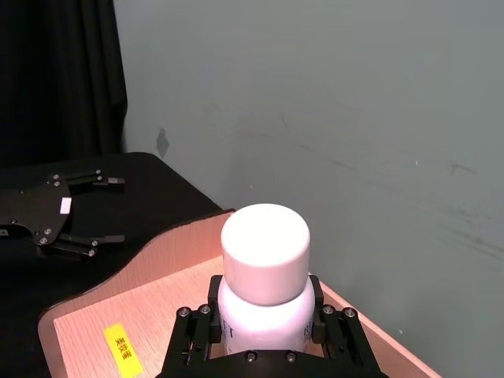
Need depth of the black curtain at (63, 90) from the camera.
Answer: 82.5 centimeters
